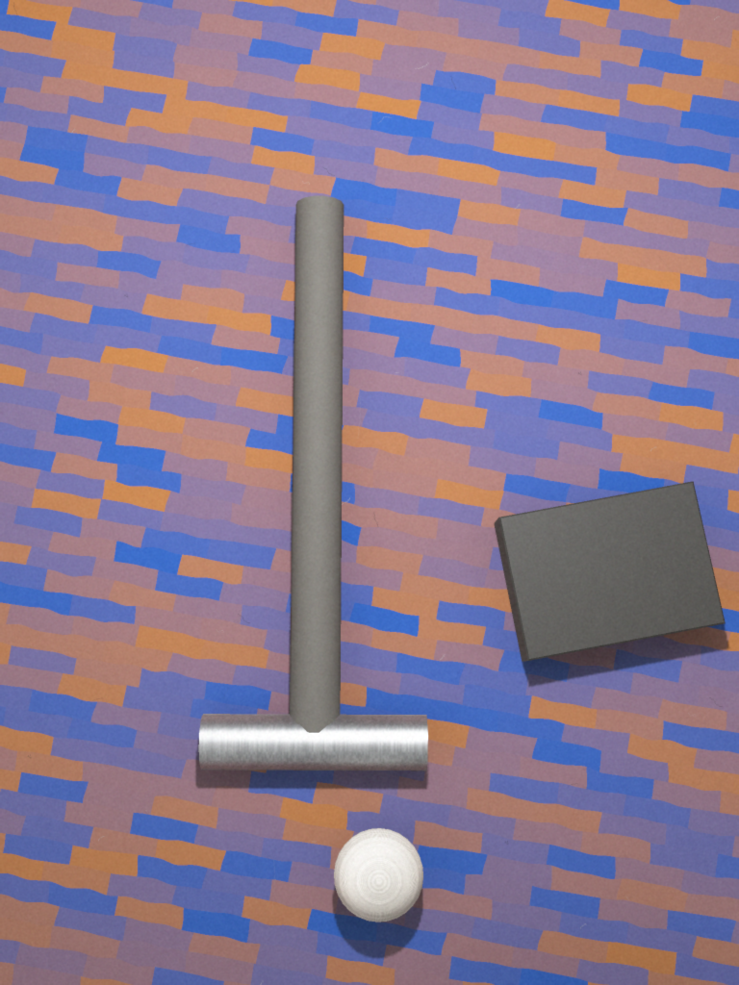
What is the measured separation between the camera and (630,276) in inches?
26.52

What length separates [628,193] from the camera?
680 mm

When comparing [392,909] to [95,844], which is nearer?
[392,909]

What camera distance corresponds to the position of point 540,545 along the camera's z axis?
0.627 meters

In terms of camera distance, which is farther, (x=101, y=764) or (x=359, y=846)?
(x=101, y=764)

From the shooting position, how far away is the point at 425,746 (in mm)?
613

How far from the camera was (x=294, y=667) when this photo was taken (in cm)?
62.4

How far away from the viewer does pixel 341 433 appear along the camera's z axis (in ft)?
2.118

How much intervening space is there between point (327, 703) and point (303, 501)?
0.327 ft

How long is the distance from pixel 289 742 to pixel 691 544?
0.219 metres

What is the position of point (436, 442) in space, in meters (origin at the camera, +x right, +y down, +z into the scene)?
(0.035, -0.026, 0.661)

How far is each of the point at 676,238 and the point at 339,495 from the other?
228 millimetres

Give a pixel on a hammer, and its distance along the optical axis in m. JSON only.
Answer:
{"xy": [316, 553], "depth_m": 0.627}

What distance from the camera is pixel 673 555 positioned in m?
0.626

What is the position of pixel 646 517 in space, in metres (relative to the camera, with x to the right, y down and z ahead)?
(0.136, 0.012, 0.629)

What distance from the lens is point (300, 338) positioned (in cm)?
64.6

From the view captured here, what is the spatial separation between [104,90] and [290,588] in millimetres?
287
